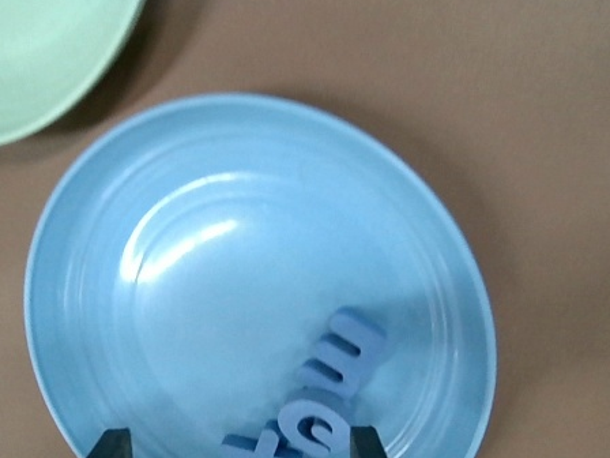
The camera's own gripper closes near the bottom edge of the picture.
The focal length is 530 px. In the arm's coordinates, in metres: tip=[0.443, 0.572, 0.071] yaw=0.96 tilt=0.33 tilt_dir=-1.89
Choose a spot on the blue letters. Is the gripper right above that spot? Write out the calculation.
Blue letters: at (307, 413)
Going straight down, the gripper lands at: (297, 361)
Gap right in the image ~ 0.007 m
Gap up in the image ~ -0.020 m
Image right, in the arm's axes = (cos(yaw), sin(yaw)) = (cos(0.96), sin(0.96)) = (0.574, 0.819)
Image up, in the arm's axes = (-sin(yaw), cos(yaw)) = (-0.819, 0.574)
Move = gap right * image right + gap up * image up = 0.007 * (0.574, 0.819) + (-0.020) * (-0.819, 0.574) = (0.020, -0.006) m
New position = tip + move = (0.443, 0.572) + (0.020, -0.006) = (0.463, 0.566) m
Distance to move = sqrt(0.020**2 + (-0.006)**2) = 0.021 m
Lined up (within 0.02 m)? 0.021 >= 0.02, so no
